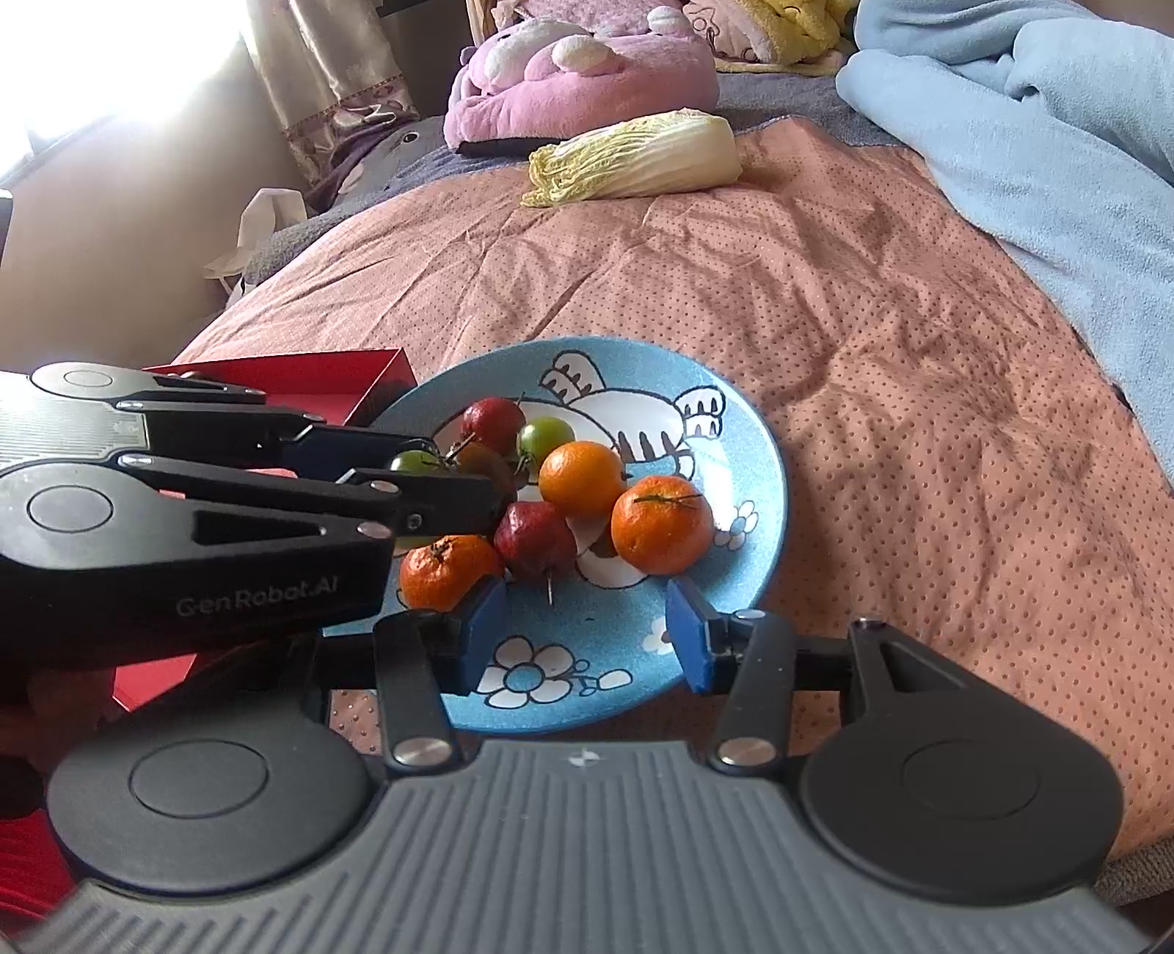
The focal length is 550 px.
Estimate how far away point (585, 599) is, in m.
0.208
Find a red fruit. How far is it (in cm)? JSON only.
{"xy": [495, 422], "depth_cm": 25.6}
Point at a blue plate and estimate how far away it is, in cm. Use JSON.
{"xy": [580, 660], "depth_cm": 18.9}
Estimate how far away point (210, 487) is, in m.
0.095
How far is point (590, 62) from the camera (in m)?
0.474
